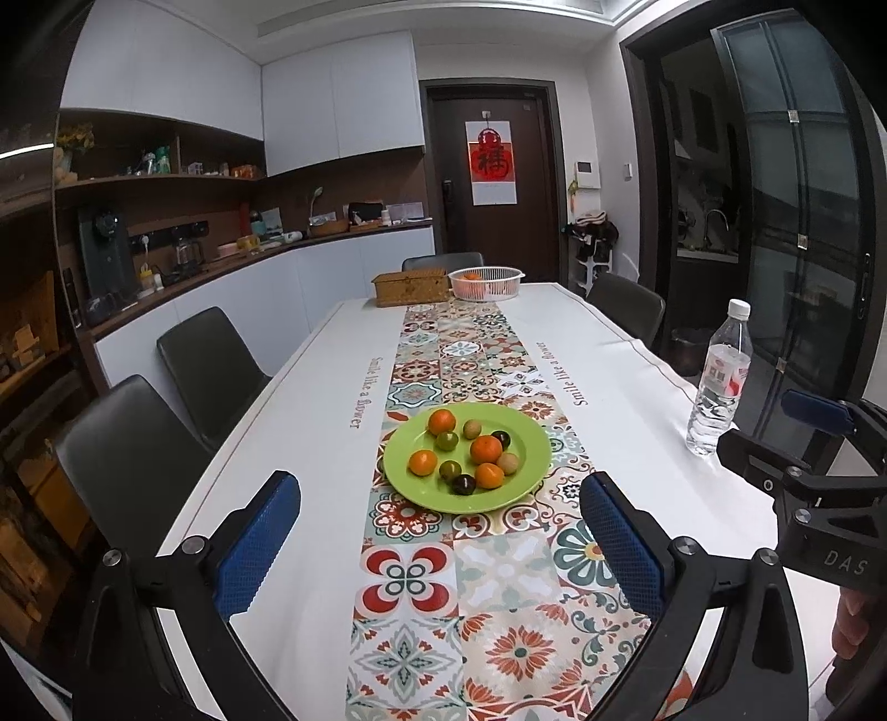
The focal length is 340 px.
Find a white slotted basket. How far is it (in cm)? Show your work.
Location: (487, 283)
Opposite edges: (450, 283), (520, 283)
Apparent size = 520 - 450 = 70 px
Real size ≈ 24.1 cm
Distance = focal length * real size / apparent size = 340 * 24.1 / 70 = 117.1 cm
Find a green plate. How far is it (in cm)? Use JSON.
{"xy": [521, 477], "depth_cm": 39.4}
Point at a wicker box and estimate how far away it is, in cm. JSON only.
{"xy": [411, 287], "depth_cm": 115.6}
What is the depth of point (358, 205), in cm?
207.6
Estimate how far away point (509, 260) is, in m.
2.507
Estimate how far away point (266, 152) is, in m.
1.633
